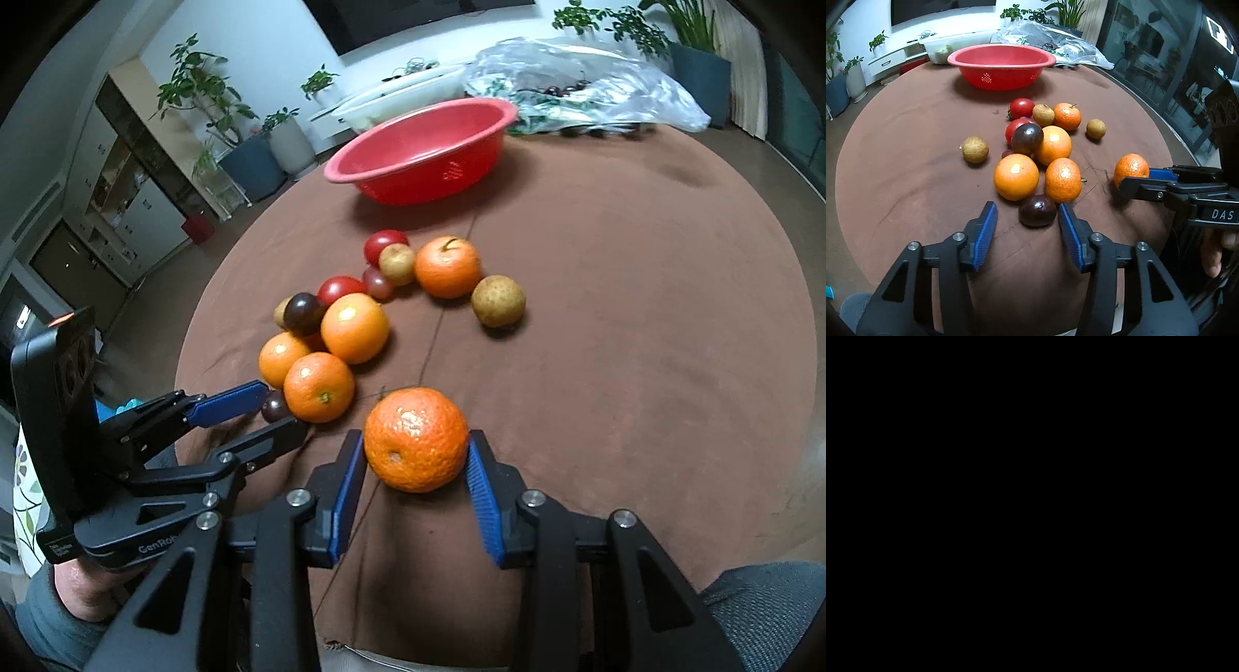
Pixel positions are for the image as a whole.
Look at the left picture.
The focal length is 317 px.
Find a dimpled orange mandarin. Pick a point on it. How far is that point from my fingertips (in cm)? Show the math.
Where the fingertips would meet: pixel (416, 445), depth ~ 12.9 cm
Dimpled orange mandarin: pixel (416, 439), depth ~ 10.1 cm
Forward = object depth - fingertip depth = 10.1 - 12.9 = -2.8 cm
Right of the fingertips ~ 0.0 cm
Down from the fingertips ~ -1.0 cm
Distance = sqrt(forward**2 + right**2 + down**2) = sqrt((-2.8)**2 + 0.0**2 + (-1.0)**2) = 3.0 cm
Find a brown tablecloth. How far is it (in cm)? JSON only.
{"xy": [646, 310], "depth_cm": 13.3}
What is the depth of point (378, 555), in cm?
12.2
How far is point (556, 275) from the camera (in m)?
0.17
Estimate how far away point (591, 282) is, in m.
0.15
